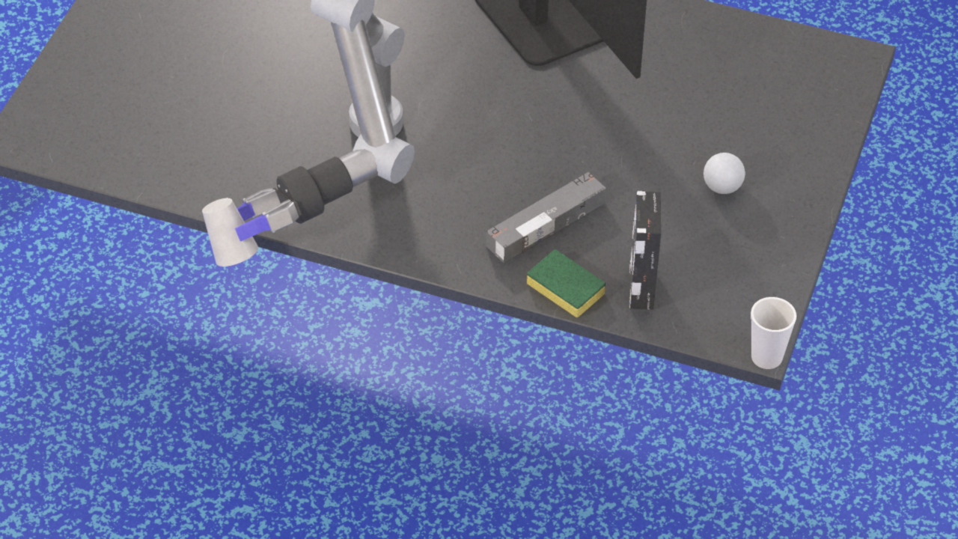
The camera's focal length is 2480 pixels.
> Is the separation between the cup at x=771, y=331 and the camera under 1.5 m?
no
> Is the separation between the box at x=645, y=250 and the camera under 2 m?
no
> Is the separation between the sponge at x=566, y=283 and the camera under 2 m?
no
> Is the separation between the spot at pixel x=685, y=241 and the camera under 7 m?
yes
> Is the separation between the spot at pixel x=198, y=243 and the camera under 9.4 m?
yes
